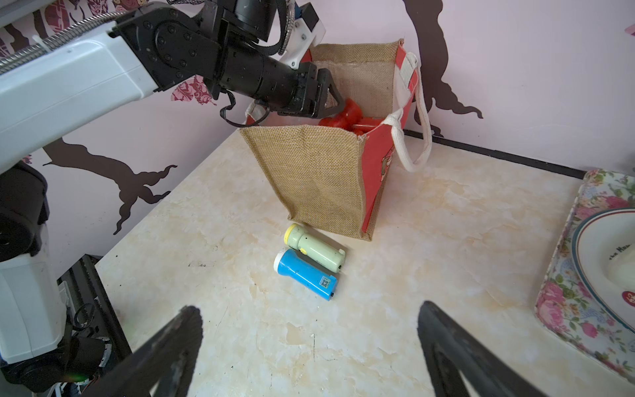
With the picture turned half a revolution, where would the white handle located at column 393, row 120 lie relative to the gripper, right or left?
left
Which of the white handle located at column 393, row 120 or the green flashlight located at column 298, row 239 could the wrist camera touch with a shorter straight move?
the white handle
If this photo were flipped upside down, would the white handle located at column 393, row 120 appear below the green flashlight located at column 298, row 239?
yes
